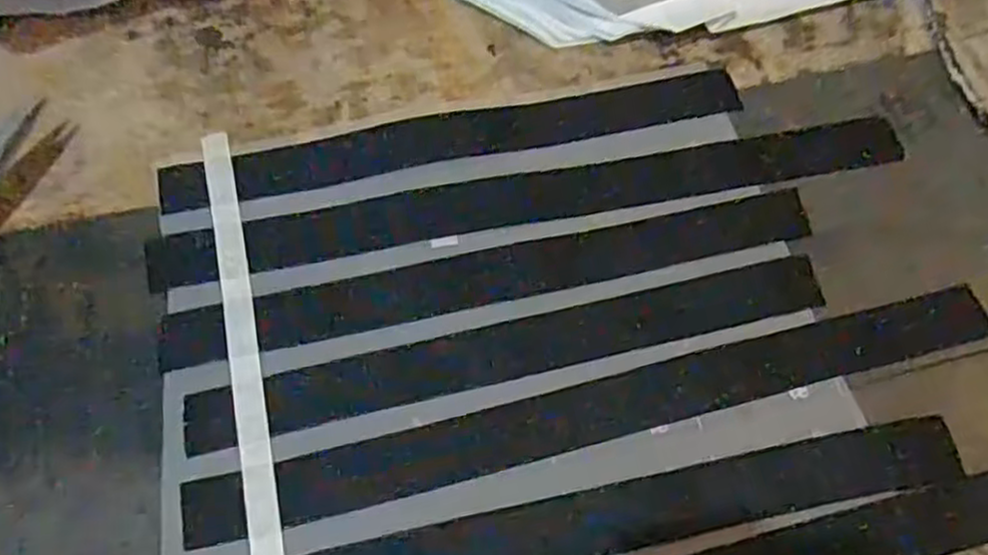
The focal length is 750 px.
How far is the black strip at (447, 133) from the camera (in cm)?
36.4
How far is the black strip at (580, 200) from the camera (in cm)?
35.2
